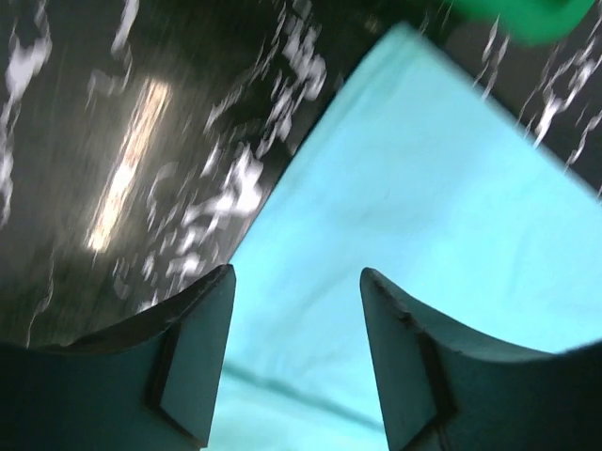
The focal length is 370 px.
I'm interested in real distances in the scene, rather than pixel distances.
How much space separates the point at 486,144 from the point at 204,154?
18.1 cm

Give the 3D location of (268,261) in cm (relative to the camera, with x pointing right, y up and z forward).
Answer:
(-2.3, -2.2, 24.7)

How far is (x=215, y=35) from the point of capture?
192mm

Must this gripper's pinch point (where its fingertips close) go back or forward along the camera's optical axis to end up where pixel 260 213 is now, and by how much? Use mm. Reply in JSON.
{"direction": "forward", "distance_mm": 85}

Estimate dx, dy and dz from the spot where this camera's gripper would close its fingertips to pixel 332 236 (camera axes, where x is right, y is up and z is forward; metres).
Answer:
(0.022, 0.014, 0.099)

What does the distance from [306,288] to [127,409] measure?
0.202 metres

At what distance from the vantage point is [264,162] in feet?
0.730

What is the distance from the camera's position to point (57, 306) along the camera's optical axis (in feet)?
0.776

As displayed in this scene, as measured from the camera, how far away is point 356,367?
29.7 centimetres

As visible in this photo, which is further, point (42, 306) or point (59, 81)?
point (42, 306)

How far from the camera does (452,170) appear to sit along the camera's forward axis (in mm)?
244

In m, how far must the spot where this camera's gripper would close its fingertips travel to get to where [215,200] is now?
0.100

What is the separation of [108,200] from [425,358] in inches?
8.02

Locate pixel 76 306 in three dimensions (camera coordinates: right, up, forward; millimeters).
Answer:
(-148, -51, 239)

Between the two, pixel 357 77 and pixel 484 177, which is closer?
pixel 357 77

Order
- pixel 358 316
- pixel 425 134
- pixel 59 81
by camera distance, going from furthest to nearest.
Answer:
pixel 358 316 > pixel 425 134 > pixel 59 81

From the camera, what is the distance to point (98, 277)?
0.234 m

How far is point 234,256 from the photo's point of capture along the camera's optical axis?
242 mm

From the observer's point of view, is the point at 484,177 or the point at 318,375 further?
the point at 318,375

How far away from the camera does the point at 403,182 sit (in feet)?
0.792

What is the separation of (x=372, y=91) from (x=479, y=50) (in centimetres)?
7.0

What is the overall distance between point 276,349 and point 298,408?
2.53 inches

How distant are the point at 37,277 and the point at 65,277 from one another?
0.64 inches

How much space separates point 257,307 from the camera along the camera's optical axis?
0.852 ft

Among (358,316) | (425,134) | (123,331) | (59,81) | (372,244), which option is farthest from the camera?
(358,316)

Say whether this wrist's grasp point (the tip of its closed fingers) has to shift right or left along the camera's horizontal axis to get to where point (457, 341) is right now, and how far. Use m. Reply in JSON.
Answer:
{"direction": "right", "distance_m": 0.035}

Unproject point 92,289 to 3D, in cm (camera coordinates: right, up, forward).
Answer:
(-13.6, -4.0, 23.6)
